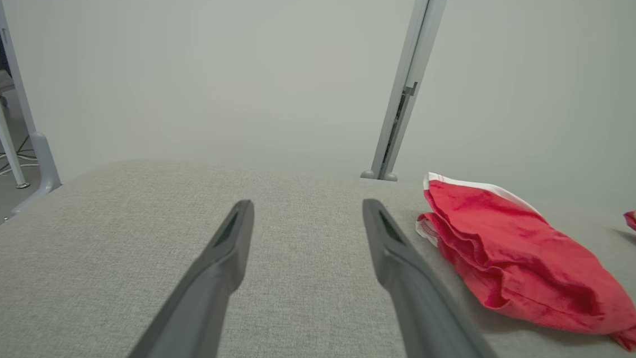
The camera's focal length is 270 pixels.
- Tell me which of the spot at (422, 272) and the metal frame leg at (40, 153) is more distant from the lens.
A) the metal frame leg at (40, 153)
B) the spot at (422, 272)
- A
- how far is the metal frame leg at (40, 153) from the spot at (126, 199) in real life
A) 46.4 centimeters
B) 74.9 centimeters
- B
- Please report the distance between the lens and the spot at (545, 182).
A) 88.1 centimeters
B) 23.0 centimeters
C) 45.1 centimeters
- A
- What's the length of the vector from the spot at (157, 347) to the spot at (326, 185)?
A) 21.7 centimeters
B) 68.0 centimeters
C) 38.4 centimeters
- C
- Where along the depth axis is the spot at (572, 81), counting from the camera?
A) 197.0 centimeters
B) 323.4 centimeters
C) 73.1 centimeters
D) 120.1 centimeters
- C
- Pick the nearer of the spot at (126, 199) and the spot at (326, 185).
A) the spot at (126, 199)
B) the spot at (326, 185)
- A
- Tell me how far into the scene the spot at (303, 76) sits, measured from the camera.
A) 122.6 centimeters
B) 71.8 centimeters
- B
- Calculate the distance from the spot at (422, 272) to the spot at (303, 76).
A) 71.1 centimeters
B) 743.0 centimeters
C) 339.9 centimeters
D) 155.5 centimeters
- A
